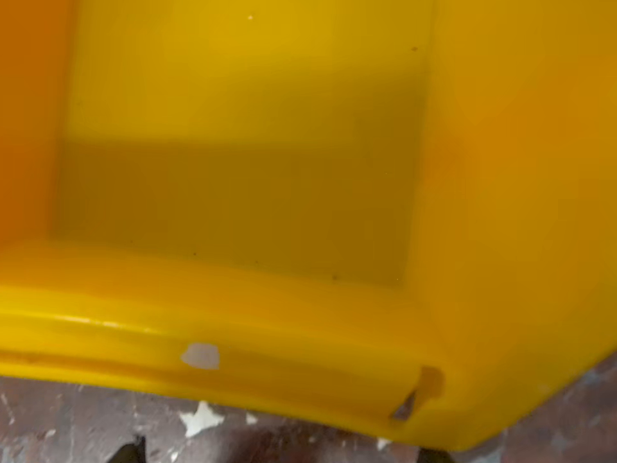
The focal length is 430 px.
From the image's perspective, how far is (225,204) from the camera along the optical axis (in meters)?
0.119

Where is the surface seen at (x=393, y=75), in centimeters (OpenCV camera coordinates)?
(2.2, -3.9, 11.8)

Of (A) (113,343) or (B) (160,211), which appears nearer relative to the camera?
(A) (113,343)

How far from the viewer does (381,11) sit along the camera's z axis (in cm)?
11.7

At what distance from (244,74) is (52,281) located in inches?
2.73

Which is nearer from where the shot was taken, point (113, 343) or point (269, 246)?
point (113, 343)

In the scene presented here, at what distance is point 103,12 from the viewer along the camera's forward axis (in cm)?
11.6

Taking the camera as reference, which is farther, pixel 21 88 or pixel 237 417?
pixel 237 417

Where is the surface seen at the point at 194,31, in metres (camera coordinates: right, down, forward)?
(-0.032, -0.052, 0.117)

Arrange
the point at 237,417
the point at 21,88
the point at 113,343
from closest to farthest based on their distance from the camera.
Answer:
the point at 113,343 < the point at 21,88 < the point at 237,417

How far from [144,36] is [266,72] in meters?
0.036

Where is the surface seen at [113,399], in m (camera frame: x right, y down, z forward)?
(-0.058, 0.046, 0.125)

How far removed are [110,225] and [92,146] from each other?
0.022 m

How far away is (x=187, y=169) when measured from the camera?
0.387 feet

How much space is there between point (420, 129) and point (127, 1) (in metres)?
0.088

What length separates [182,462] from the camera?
0.409 feet

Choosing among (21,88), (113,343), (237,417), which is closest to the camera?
(113,343)

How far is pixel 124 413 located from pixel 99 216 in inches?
2.13

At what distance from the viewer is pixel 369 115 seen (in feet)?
0.387

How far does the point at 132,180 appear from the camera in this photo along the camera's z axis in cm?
11.8

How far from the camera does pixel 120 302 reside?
76 mm

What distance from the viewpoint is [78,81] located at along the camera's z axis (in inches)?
4.59
